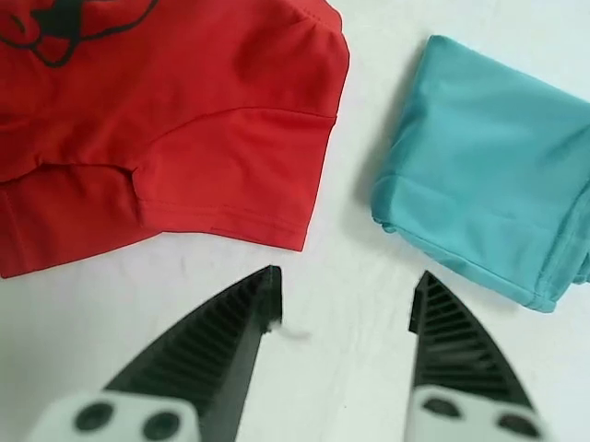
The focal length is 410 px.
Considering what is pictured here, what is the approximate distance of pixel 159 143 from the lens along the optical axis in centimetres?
25.9

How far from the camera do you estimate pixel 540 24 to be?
29.0 centimetres

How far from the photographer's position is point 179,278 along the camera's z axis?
0.888ft

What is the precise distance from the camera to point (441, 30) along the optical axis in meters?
0.283

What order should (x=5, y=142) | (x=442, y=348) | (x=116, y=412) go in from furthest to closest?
1. (x=5, y=142)
2. (x=442, y=348)
3. (x=116, y=412)

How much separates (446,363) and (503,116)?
0.742ft

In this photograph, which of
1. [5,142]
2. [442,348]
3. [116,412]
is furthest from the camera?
[5,142]

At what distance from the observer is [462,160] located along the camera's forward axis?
26.3 cm

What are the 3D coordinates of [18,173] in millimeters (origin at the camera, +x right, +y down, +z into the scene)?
(-169, -28, 246)

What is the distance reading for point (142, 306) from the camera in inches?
10.59

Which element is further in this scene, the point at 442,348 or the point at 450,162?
the point at 450,162

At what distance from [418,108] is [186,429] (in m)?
0.239

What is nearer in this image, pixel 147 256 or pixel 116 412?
pixel 116 412

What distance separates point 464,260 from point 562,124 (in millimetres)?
112

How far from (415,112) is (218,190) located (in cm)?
13.5

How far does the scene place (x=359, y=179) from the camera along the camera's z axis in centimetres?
28.1

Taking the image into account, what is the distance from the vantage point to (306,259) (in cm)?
27.9

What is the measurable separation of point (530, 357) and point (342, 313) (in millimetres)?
141

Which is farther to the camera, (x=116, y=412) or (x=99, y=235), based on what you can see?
(x=99, y=235)

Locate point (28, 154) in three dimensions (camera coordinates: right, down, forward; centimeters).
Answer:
(-16.3, -4.0, 24.6)

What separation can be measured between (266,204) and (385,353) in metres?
0.131

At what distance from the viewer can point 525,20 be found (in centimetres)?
28.9

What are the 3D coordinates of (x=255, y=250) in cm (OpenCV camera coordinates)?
(-3.2, 1.9, 27.5)
